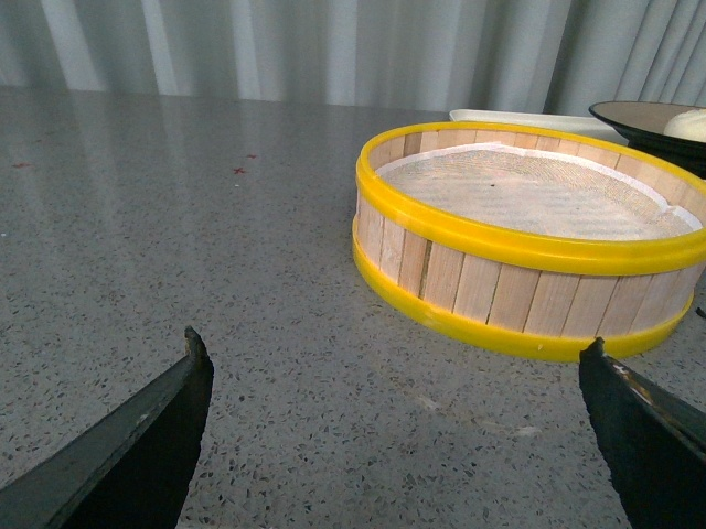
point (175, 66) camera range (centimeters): 71.1
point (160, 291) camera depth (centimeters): 25.8
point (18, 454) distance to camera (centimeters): 16.5
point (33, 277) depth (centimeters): 26.6
